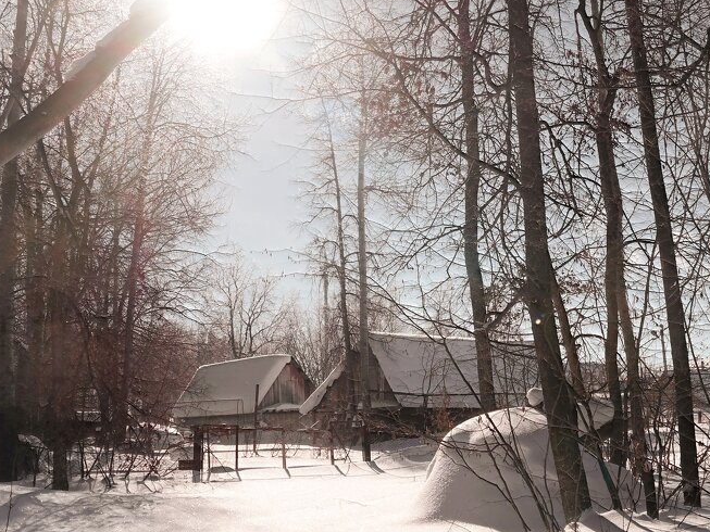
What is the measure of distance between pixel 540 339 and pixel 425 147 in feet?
5.42

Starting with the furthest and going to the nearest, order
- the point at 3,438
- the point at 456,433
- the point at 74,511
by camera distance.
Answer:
the point at 3,438, the point at 74,511, the point at 456,433

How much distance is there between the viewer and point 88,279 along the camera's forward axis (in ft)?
38.9

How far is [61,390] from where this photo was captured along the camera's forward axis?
10080mm

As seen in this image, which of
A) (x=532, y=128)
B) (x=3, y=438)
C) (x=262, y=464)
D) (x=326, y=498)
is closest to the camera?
(x=532, y=128)

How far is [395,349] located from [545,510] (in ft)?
75.8

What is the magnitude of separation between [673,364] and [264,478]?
28.1 feet

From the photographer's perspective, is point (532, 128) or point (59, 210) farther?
point (59, 210)

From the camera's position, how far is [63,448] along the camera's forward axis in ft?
30.8

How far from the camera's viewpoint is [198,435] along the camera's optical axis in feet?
44.3

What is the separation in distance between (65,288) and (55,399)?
1506mm

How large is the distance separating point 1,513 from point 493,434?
361cm

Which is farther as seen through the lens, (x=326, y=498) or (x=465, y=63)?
(x=326, y=498)

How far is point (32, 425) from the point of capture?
1133 cm

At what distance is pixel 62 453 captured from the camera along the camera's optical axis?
9369mm

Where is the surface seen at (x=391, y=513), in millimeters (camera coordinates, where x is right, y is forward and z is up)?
(277, 5347, -1744)

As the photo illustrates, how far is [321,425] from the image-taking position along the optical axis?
1984 centimetres

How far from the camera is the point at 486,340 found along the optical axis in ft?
12.7

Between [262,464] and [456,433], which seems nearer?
[456,433]

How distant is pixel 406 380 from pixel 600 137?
21.2 m

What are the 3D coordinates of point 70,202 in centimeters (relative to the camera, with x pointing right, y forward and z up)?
(-438, 1220, 101)

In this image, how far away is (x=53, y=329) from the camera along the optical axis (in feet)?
34.2

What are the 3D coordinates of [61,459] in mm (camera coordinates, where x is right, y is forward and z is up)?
(-3412, 9374, -2278)
